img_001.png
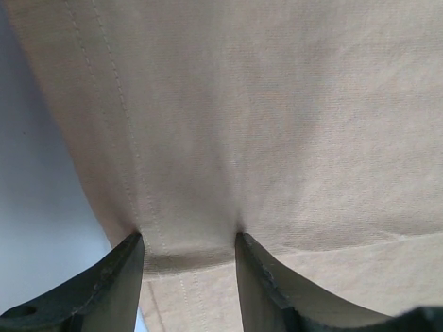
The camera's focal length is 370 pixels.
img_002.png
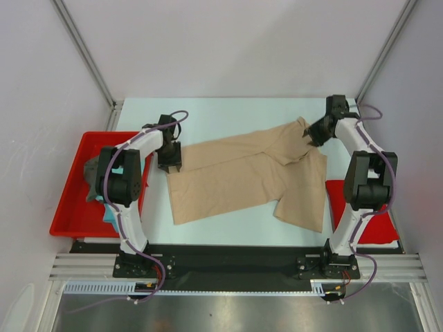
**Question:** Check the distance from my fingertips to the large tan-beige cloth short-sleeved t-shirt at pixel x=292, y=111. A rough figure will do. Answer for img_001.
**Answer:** 0.06 m

